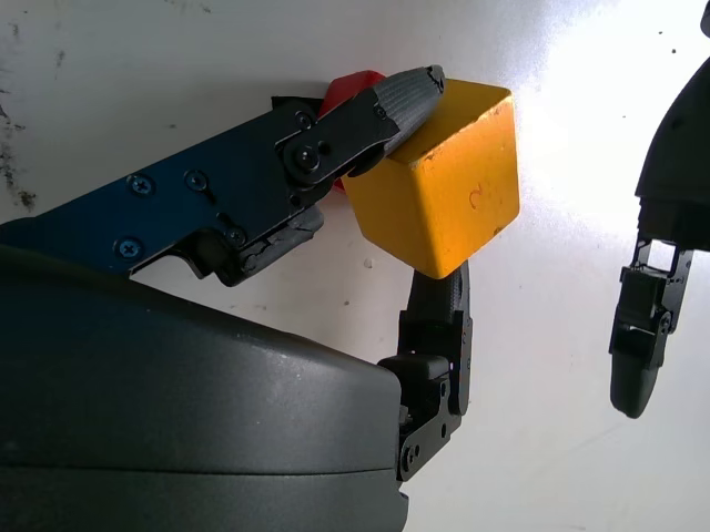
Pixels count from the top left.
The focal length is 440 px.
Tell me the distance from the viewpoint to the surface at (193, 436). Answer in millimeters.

59 mm

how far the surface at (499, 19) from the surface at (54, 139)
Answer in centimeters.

22.5 cm

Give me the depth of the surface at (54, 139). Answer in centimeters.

17.3 cm

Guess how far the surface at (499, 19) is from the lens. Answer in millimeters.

237 mm

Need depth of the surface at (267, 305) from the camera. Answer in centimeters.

23.4 cm

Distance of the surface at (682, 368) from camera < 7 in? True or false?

false

